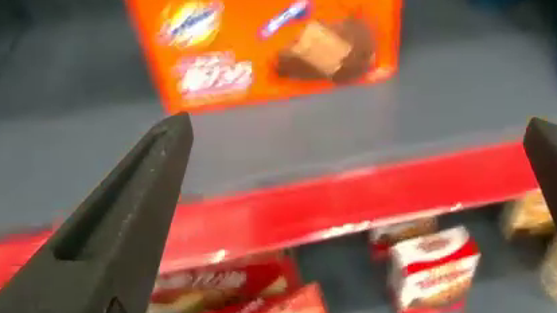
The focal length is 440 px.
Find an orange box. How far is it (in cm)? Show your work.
Position in the image: (268, 22)
Opposite edges: (141, 38), (399, 5)
Size in pixels = √((399 - 141)² + (38 - 5)²) = 260 px
True size ≈ 17.9 cm
Distance = focal length · true size / size in pixels = 440 · 17.9 / 260 = 30.3 cm
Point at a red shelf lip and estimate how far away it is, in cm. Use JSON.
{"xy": [273, 218], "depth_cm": 28.5}
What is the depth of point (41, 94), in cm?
37.3
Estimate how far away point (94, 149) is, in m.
0.315
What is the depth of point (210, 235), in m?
0.279
